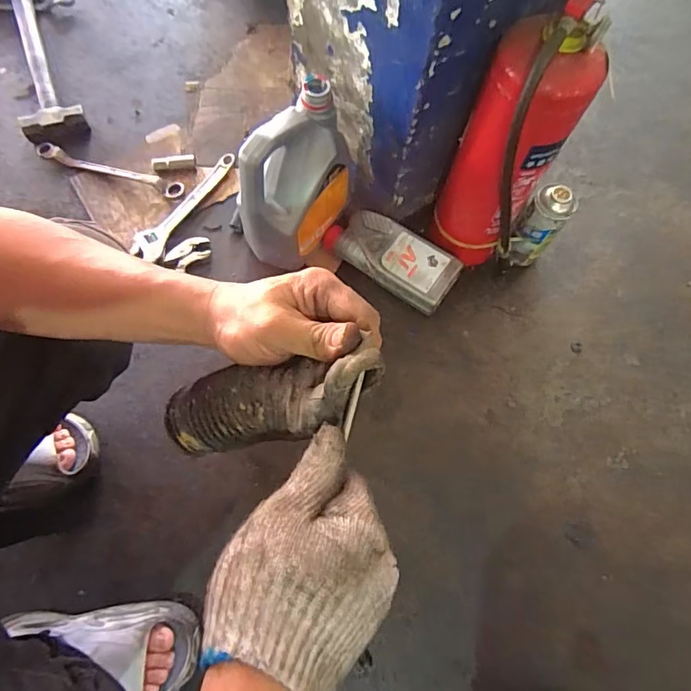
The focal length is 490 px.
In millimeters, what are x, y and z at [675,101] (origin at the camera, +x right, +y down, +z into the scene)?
(707, -523, 1054)

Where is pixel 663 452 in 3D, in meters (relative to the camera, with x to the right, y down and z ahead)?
(0.518, 0.175, 0.819)

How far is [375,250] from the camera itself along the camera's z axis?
0.835 meters

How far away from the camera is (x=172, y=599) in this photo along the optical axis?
28.08 inches

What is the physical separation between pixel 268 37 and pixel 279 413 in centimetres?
103.6

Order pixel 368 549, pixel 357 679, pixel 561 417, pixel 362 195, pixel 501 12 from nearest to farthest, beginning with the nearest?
pixel 368 549 < pixel 501 12 < pixel 357 679 < pixel 561 417 < pixel 362 195

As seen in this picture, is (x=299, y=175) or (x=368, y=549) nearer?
(x=368, y=549)

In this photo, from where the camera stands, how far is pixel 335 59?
2.383ft

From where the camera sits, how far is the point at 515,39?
567mm

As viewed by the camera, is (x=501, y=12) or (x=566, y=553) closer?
(x=501, y=12)

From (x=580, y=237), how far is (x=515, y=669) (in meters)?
0.732

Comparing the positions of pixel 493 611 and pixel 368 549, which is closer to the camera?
pixel 368 549

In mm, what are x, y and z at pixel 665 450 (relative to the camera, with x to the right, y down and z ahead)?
(522, 172, 820)

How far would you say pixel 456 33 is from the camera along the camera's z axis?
54.3cm

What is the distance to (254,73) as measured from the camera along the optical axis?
1038mm

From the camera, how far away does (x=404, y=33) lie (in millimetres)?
566

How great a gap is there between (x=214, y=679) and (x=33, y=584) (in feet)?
2.213

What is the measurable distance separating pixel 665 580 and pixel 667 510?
103 millimetres

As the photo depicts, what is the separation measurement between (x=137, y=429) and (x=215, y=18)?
3.038ft

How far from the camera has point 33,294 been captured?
0.355 meters

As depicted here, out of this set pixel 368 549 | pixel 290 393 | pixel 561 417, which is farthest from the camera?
pixel 561 417

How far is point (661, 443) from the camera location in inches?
32.41

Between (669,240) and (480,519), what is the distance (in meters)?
0.659
